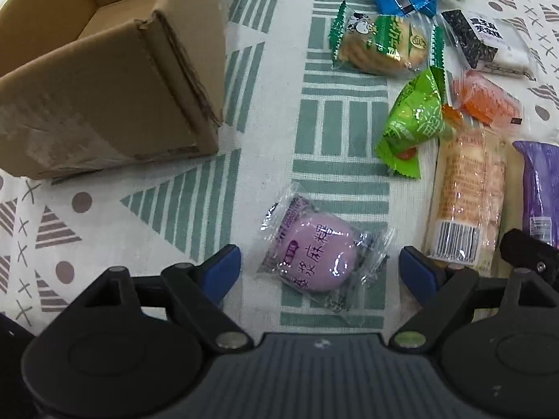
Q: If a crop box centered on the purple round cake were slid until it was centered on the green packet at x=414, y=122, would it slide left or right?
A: Right
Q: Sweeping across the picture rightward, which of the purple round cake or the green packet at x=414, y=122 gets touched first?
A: The purple round cake
